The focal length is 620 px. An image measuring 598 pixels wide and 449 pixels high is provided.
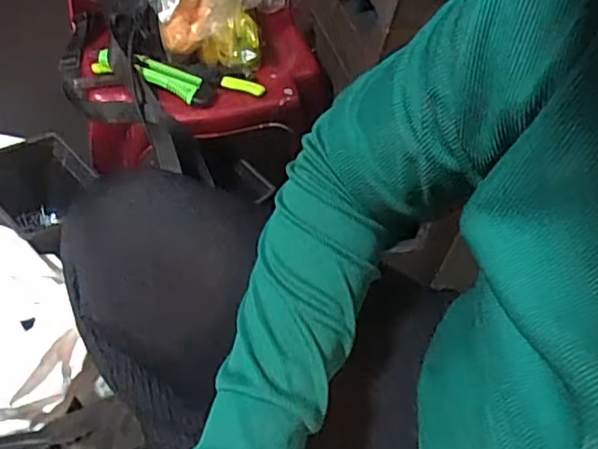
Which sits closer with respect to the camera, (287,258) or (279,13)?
(287,258)

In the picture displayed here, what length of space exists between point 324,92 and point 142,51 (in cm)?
23.1

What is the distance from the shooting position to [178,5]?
723 mm

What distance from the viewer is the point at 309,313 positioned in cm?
39.6

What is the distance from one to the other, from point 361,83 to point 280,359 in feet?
0.594

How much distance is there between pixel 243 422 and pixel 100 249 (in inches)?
8.32

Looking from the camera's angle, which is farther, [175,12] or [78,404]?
[175,12]

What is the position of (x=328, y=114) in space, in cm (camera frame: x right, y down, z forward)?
(2.0, -7.4, 41.6)

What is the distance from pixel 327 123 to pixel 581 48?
20.2 centimetres

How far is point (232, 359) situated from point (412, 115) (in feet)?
0.615

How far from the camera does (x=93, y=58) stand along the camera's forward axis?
0.731 meters

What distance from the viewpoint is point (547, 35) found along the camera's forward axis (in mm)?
245

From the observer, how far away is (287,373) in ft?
1.251

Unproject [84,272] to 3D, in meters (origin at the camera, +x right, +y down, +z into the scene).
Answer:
(-0.174, 0.039, 0.493)

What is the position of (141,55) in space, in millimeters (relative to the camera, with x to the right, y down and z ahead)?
(-191, -204, 730)

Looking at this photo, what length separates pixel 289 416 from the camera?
369 mm

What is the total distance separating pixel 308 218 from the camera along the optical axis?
0.403m

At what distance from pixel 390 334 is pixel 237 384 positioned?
161mm

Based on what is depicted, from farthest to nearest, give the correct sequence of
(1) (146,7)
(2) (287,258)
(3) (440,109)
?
(1) (146,7)
(2) (287,258)
(3) (440,109)

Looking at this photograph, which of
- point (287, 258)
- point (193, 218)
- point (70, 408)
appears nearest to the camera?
point (287, 258)

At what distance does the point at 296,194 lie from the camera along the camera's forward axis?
41.1cm

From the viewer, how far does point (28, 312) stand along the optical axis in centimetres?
59.9

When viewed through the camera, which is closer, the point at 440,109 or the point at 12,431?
the point at 440,109
